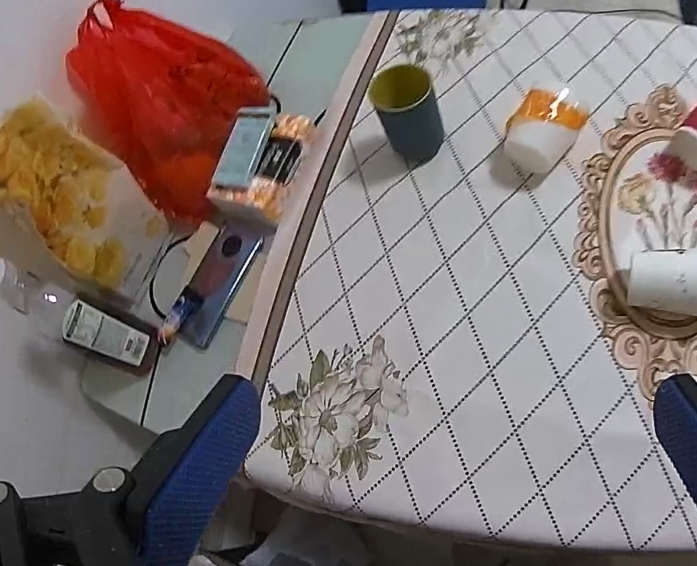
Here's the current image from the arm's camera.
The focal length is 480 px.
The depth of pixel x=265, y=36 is 75.8 centimeters.
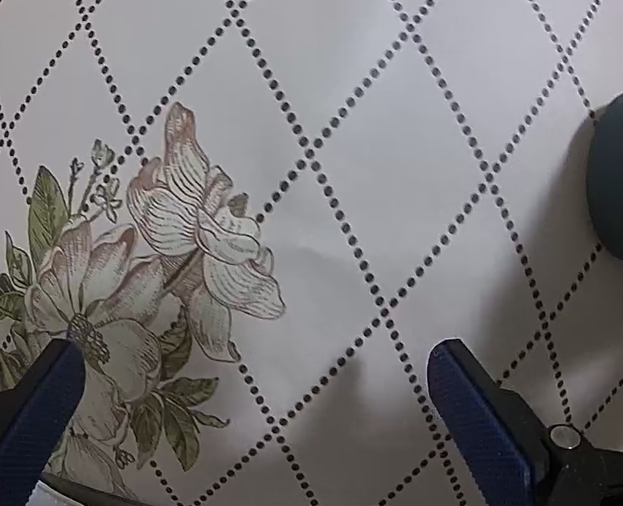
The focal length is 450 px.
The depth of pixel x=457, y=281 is 15.8 centimeters.
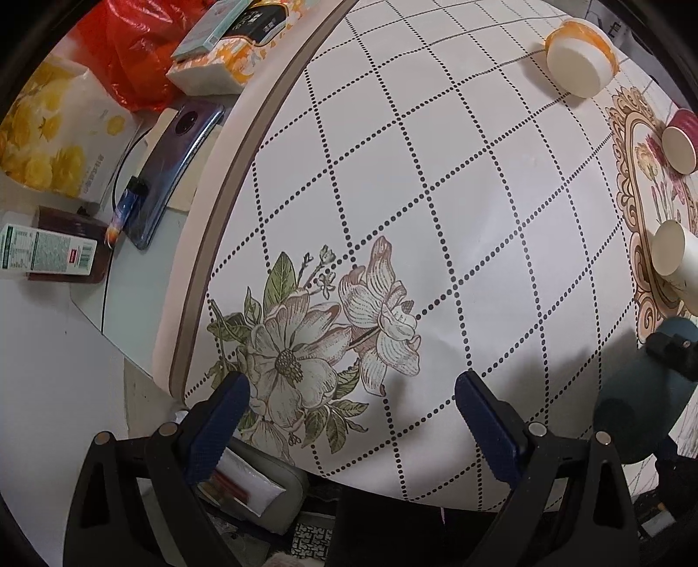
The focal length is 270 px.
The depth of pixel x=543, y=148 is 14.0 centimeters.
